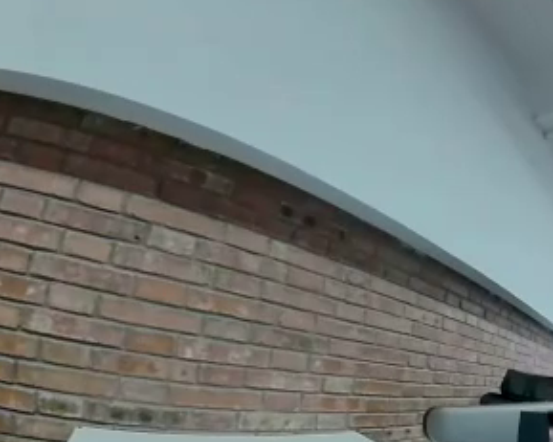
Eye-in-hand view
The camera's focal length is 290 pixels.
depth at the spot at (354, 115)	84 cm
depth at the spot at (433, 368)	93 cm
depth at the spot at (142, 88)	63 cm
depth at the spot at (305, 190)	82 cm
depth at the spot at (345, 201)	81 cm
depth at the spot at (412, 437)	81 cm
